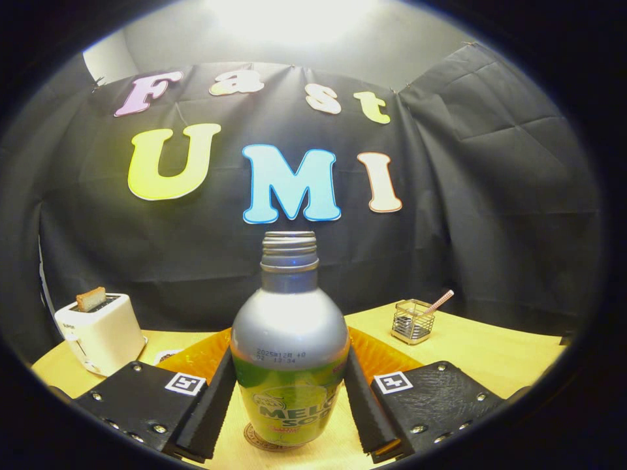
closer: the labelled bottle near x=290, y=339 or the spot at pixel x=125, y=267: The labelled bottle near x=290, y=339
